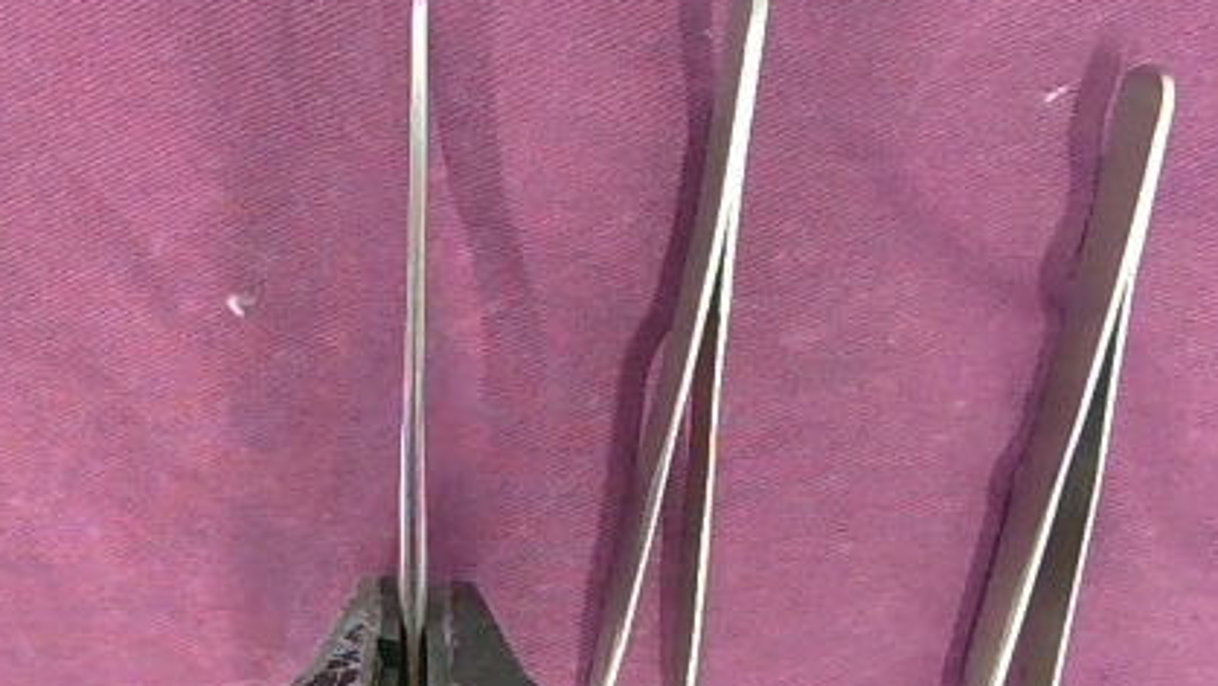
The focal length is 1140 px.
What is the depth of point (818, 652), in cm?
15.7
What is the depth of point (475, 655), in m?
0.110
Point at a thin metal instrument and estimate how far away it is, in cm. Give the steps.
Pixel: (1039, 568)
Edge pixels: (1015, 663), (1154, 68)
Size in the image = sqrt((1154 - 1015)**2 + (663 - 68)**2) = 611 px
Real size ~ 7.9 cm
Depth = focal length * real size / size in the image = 1140 * 7.9 / 611 = 14.7 cm
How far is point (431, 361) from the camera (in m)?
0.143
